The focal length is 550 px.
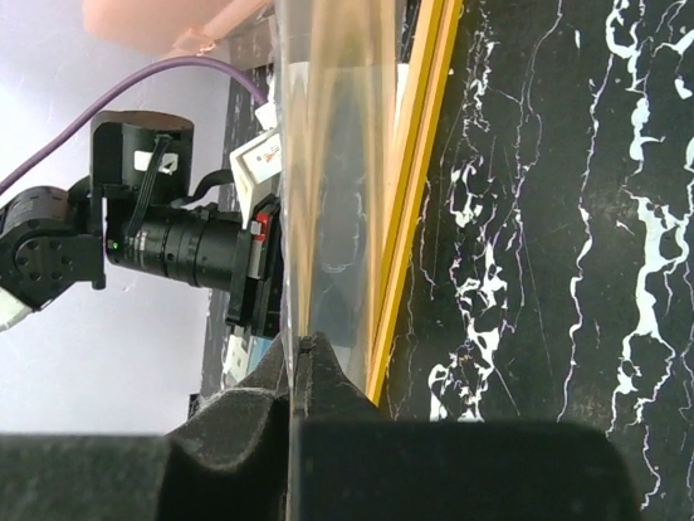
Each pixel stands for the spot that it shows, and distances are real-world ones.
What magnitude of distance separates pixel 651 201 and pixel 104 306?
0.749m

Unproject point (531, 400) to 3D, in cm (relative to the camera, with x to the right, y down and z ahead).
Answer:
(10.0, 7.7, 29.7)

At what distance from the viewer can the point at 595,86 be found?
0.920 ft

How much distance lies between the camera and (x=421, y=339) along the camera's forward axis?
0.385 m

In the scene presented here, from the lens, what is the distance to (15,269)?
0.362 m

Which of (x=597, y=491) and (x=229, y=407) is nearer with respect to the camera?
(x=597, y=491)

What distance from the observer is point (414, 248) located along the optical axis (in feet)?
1.318

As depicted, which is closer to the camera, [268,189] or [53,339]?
[268,189]

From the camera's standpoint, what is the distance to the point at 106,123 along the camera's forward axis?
36.1cm

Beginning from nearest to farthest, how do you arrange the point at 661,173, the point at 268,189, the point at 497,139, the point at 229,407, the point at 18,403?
the point at 229,407 < the point at 661,173 < the point at 497,139 < the point at 268,189 < the point at 18,403

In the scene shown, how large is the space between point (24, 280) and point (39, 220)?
0.044m

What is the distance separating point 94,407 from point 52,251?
1.775ft

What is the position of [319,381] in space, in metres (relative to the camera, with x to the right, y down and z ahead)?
(-0.005, 0.023, 0.102)

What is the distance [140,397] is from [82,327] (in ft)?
0.475

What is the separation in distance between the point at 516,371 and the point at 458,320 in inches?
2.25

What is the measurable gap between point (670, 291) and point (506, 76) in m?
0.163

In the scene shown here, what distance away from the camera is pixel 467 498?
0.030 meters

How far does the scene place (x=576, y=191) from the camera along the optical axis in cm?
28.5

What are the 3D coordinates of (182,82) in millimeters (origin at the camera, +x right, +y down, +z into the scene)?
(-248, -267, 819)

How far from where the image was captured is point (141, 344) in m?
0.833

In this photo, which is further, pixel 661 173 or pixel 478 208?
pixel 478 208

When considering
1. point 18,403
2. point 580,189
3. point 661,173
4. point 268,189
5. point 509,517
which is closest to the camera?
point 509,517

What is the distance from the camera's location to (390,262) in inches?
16.20
